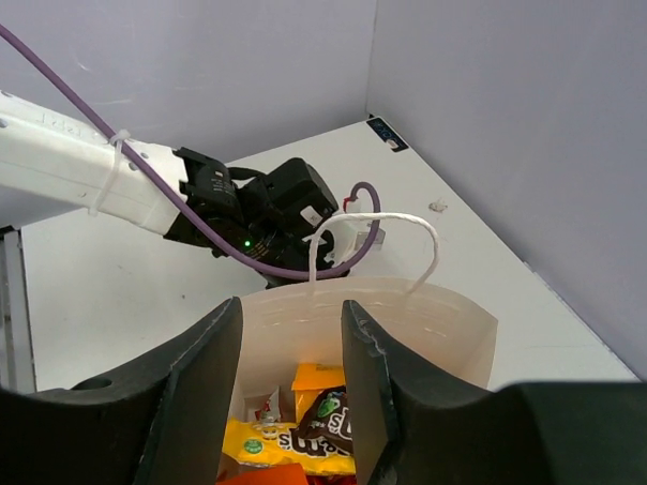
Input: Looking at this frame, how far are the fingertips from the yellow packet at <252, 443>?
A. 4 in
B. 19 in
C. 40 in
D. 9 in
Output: D.
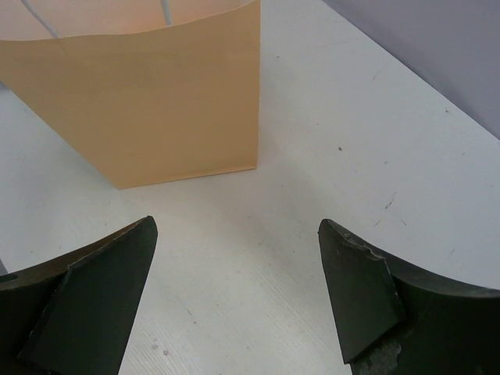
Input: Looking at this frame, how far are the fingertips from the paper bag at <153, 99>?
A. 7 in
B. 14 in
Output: A.
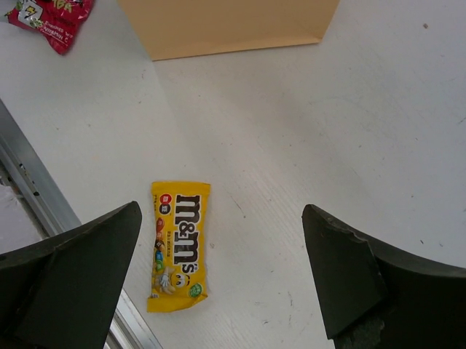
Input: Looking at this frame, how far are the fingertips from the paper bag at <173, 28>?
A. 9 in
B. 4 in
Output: A.
